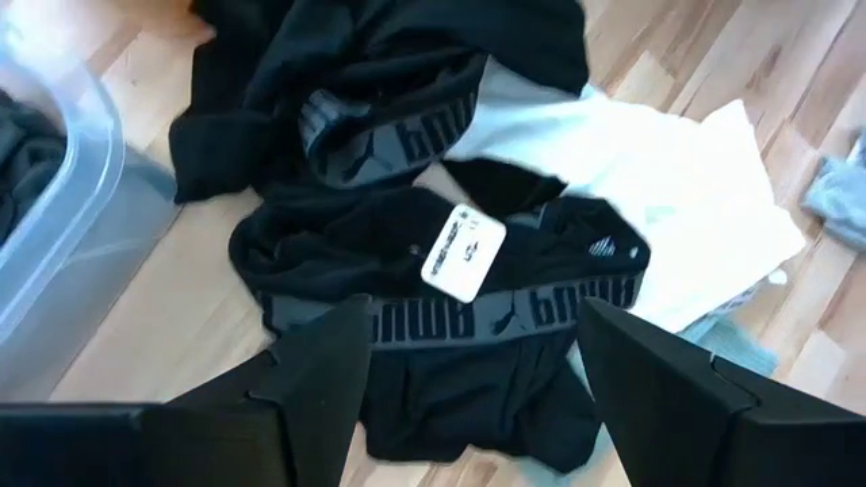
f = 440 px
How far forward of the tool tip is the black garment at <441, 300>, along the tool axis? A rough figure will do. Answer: 0.14 m.
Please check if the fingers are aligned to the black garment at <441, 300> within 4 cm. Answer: No.
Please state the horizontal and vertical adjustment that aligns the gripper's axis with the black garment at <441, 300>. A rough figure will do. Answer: Left: 0.01 m, then down: 0.06 m.
